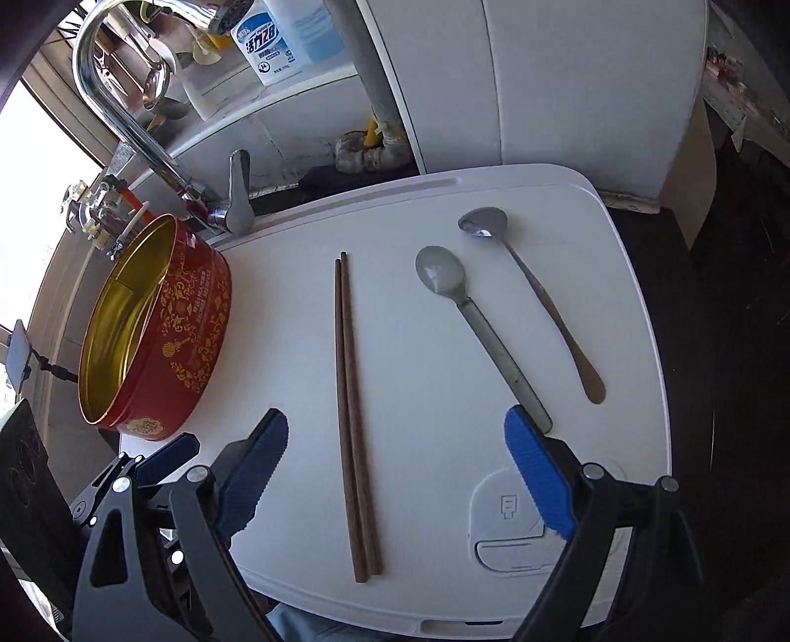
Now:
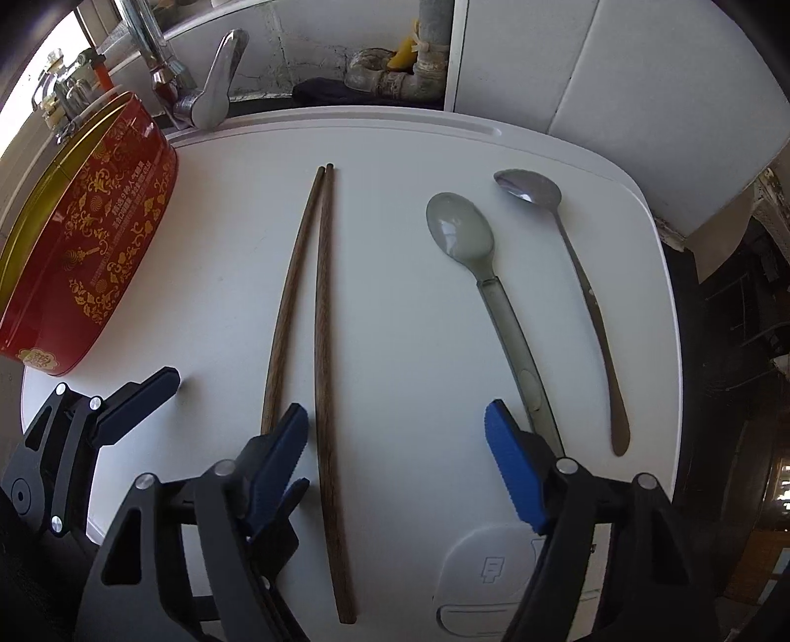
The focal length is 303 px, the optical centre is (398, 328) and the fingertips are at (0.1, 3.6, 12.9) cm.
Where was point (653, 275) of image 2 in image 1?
[607, 253]
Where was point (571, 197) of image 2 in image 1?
[522, 215]
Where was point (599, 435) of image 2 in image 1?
[573, 392]
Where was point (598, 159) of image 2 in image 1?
[547, 168]
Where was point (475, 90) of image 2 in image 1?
[435, 148]
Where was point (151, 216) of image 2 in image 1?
[222, 308]
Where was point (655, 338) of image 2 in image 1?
[615, 304]
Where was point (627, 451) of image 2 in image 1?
[604, 400]
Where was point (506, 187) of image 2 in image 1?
[467, 229]
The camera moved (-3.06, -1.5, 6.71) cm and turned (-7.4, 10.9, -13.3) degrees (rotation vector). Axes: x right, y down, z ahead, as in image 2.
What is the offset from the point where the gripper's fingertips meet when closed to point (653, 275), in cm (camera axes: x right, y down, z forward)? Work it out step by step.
Match in image 1: (607, 253)
Lens distortion: too large to triangulate
Depth ≈ 14.4 cm
Right of the camera ≈ 16.8 cm
Down from the camera ≈ -3.5 cm
From the fingertips = (right, down, depth) − fingertips = (16.8, -3.5, 14.4) − (0.1, 3.6, 12.9) = (16.7, -7.1, 1.5) cm
If I closed now, would that point be between the fingertips? no
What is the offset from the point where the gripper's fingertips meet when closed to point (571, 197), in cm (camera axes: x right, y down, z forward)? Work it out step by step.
Match in image 1: (522, 215)
Lens distortion: too large to triangulate
Depth ≈ 16.2 cm
Right of the camera ≈ 11.4 cm
Down from the camera ≈ -8.6 cm
From the fingertips = (right, down, depth) − fingertips = (11.4, -8.6, 16.2) − (0.1, 3.6, 12.9) = (11.3, -12.2, 3.3) cm
If I closed now, would that point be between the fingertips? no
